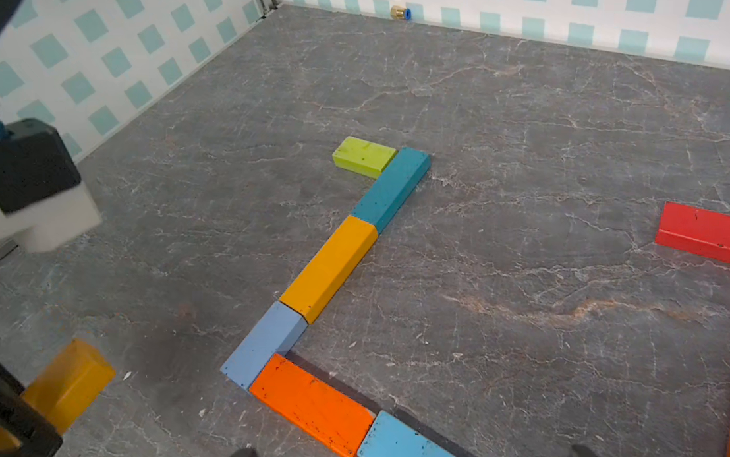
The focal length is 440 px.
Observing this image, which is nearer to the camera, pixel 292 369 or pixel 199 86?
pixel 292 369

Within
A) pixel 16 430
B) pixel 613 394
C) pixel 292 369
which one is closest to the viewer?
pixel 16 430

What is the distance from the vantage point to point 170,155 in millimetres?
544

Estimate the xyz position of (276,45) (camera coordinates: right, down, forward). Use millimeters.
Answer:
(-122, -243, 654)

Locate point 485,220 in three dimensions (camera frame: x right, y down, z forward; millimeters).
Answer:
(104, -6, 364)

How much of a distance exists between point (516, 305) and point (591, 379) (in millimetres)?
67

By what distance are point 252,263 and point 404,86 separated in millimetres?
260

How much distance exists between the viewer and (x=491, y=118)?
1.452 feet

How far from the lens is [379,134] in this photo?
472 mm

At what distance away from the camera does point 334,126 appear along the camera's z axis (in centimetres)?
49.9

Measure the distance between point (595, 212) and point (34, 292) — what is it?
51.2cm

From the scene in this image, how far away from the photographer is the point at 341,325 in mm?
340

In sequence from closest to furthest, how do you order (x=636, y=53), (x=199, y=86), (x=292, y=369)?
(x=292, y=369), (x=636, y=53), (x=199, y=86)

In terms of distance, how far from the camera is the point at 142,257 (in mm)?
446

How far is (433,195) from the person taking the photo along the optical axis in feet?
1.31

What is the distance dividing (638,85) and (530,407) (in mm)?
330

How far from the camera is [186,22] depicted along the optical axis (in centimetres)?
72.3

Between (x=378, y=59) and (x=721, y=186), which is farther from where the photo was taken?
(x=378, y=59)

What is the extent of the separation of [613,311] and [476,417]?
4.59 inches

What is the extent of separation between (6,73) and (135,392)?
445 mm

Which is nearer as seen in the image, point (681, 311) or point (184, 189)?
point (681, 311)

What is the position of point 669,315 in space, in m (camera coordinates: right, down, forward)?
(0.205, 0.054, 0.275)

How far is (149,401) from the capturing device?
345 mm
